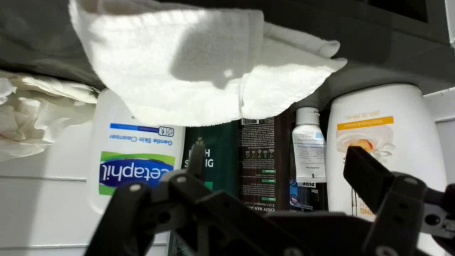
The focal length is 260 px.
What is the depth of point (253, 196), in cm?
31.5
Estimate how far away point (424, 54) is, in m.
0.232
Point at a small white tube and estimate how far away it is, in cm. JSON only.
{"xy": [309, 153], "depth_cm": 32.3}
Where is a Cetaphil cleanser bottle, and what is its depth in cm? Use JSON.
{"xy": [136, 167], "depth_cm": 28.1}
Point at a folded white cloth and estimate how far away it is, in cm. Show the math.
Pixel: (153, 85)
Edges: (88, 58), (333, 73)
Span in pixels = sqrt((333 - 88)^2 + (73 - 58)^2) = 245 px
Real span ≈ 17.4 cm
Depth = focal length * real span / span in pixels = 260 * 17.4 / 245 = 18.5 cm
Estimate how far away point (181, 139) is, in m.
0.306
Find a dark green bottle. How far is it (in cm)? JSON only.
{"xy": [222, 156], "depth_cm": 29.4}
